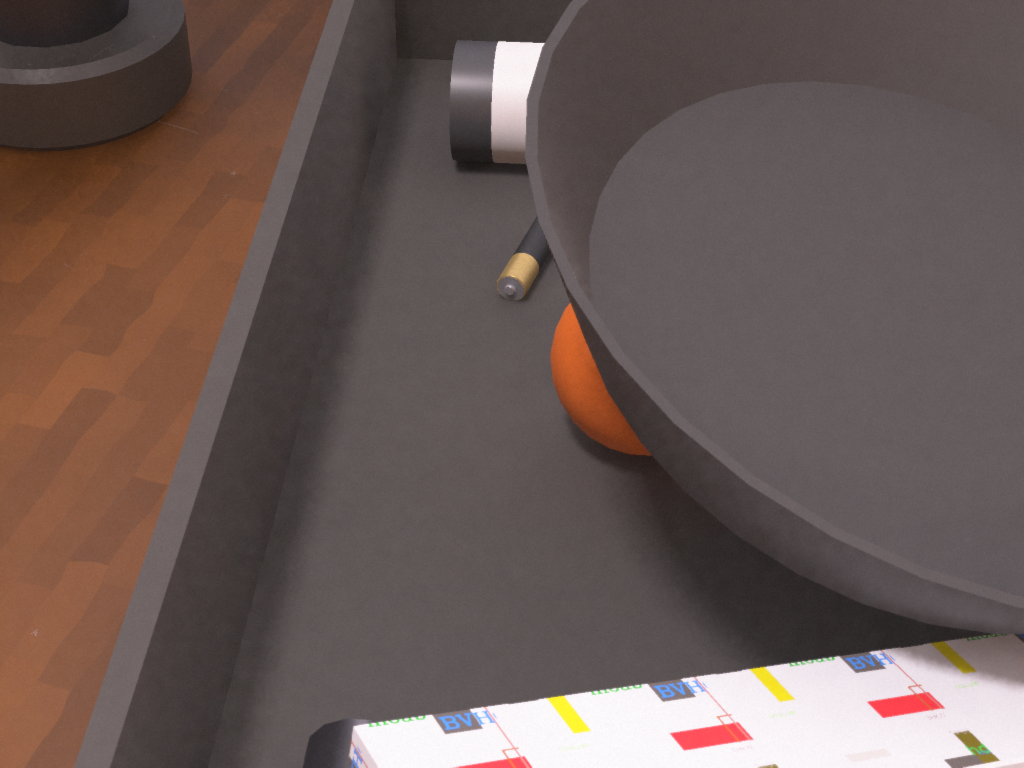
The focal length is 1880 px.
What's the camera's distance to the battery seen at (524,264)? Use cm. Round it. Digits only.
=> 63
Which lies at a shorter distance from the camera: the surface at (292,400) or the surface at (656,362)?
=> surface at (656,362)
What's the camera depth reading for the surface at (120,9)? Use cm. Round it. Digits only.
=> 72
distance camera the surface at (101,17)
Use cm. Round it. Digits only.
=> 71
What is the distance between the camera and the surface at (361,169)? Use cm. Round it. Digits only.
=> 68
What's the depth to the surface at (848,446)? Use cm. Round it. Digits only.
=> 47
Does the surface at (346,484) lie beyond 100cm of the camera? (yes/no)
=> No
